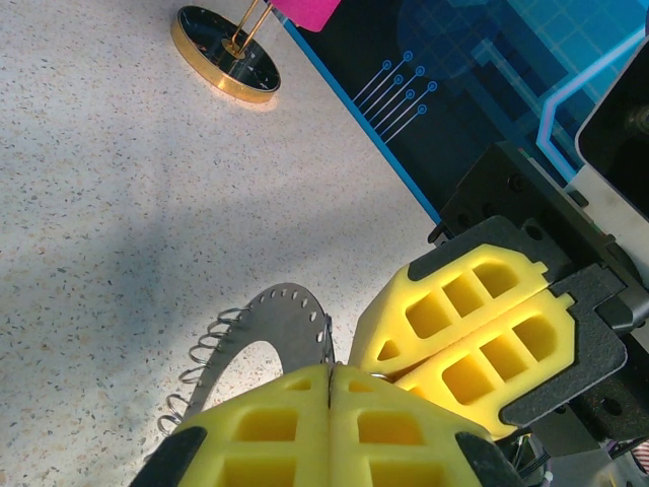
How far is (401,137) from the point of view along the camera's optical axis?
77.2cm

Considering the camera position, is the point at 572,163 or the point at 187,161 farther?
the point at 572,163

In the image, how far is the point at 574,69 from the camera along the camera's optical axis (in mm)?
602

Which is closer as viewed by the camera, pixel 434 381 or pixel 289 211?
pixel 434 381

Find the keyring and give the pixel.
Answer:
(272,327)

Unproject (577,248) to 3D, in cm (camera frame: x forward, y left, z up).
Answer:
(12.1, -7.8, -0.2)

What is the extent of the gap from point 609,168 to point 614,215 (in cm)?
2.9

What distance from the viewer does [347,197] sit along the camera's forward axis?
1.809 ft

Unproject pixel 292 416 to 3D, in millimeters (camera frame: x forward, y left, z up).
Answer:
(71, 6, -32)

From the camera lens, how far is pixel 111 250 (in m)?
0.283

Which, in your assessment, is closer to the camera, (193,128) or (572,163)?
(193,128)

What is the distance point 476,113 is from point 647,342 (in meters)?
0.648

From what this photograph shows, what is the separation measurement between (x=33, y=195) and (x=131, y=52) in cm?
22.9

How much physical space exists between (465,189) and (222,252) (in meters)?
0.248

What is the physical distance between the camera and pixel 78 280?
257 millimetres

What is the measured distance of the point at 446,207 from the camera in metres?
0.164

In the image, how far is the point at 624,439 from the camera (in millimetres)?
129

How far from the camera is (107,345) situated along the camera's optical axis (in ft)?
0.810
